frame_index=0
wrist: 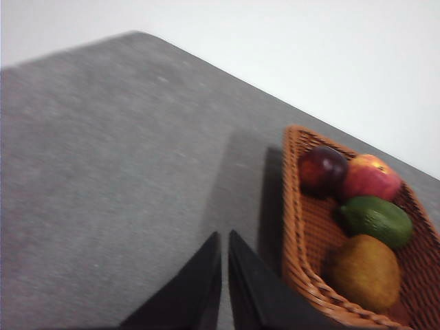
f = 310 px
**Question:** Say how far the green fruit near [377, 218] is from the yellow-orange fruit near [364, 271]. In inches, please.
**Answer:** 3.9 inches

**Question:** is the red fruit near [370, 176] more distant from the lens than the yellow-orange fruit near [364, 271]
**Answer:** Yes

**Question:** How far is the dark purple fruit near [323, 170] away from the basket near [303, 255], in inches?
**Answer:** 6.7 inches

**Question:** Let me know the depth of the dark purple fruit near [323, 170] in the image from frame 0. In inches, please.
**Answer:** 14.6 inches

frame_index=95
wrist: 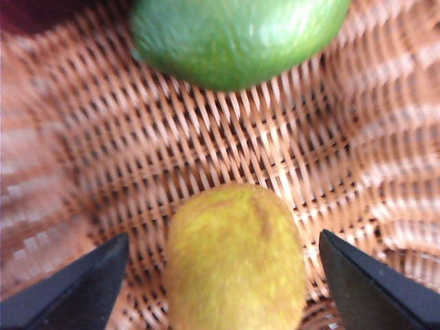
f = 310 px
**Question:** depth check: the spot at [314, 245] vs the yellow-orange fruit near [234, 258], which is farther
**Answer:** The spot at [314, 245]

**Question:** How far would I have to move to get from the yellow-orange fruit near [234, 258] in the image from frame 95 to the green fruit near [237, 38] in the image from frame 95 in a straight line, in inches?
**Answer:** 2.9 inches

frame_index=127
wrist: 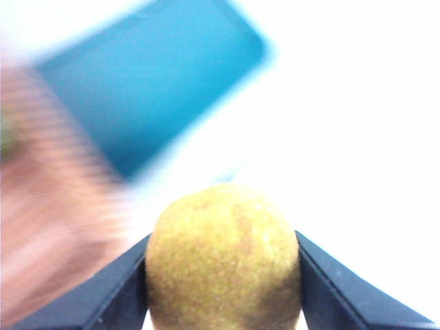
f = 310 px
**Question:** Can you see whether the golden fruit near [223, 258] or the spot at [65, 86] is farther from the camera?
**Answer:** The spot at [65, 86]

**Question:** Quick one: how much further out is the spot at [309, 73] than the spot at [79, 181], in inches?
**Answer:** 6.1 inches

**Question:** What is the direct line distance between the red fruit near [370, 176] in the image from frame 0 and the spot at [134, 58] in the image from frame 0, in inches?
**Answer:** 16.5 inches

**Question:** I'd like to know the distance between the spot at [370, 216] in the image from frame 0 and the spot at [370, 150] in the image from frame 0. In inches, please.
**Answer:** 16.8 inches

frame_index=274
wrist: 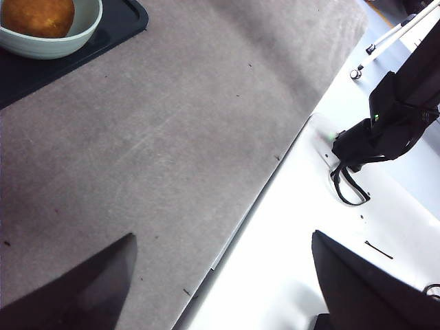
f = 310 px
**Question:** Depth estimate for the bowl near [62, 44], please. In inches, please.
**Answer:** 11.6 inches

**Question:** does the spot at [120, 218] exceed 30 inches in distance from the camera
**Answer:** No

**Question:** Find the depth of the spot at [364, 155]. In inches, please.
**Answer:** 18.0 inches

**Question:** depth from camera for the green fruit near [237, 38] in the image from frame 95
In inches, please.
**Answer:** 4.0 inches

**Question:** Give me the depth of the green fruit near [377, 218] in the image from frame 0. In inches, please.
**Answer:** 13.4 inches

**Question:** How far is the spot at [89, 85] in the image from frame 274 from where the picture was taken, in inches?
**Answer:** 13.4 inches

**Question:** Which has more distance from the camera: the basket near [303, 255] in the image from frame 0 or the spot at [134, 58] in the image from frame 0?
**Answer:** The spot at [134, 58] in the image from frame 0

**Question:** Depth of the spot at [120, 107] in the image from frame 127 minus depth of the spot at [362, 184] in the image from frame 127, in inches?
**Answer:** -2.3 inches

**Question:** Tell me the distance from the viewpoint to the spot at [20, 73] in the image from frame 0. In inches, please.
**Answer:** 13.8 inches

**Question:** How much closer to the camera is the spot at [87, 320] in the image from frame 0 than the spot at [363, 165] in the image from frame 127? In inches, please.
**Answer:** 8.2 inches

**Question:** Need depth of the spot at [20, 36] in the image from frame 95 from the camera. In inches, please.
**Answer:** 5.5 inches

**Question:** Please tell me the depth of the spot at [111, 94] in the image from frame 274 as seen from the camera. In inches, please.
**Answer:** 13.8 inches

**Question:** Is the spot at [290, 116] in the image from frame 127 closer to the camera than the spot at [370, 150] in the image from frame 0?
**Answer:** Yes

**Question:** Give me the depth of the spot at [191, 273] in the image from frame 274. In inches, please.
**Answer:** 12.3 inches

